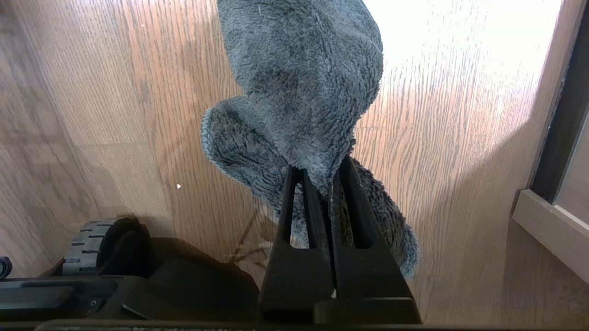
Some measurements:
I'm checking: the spot at column 89, row 70 further than 0.2 meters from the camera?
=> yep
I'm checking: the spot at column 13, row 190 further than 0.3 meters from the camera?
=> yep
I'm checking: the spot at column 534, row 159 further than 0.2 meters from the camera?
=> yep
I'm checking: the spot at column 63, row 31 further than 0.6 meters from the camera?
=> nope
